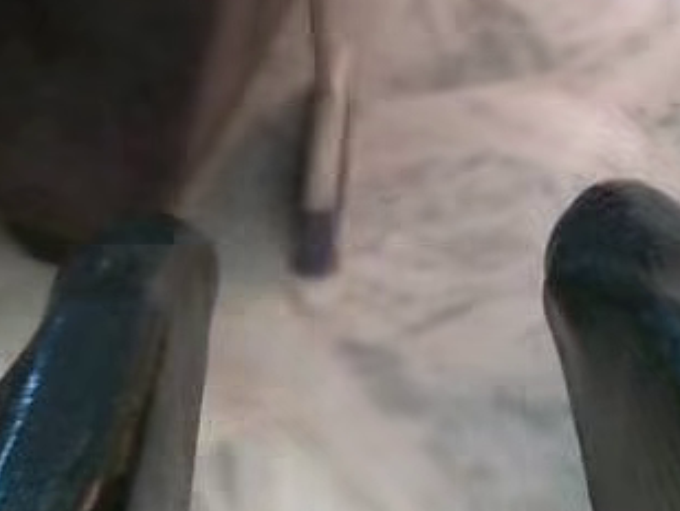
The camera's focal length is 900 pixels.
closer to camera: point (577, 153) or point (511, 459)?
point (511, 459)

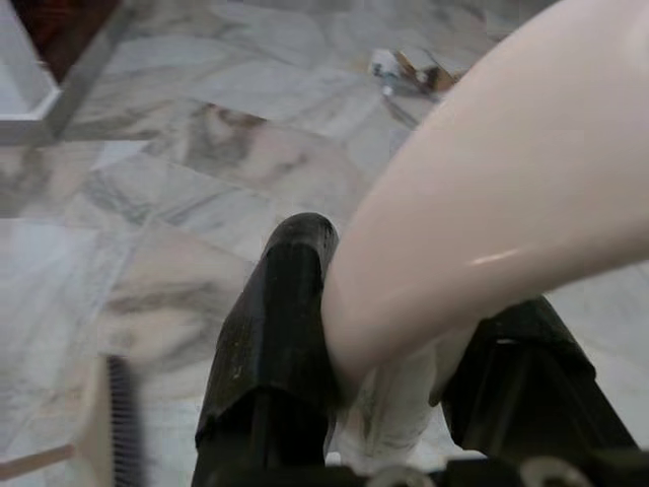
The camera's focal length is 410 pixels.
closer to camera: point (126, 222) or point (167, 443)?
point (167, 443)

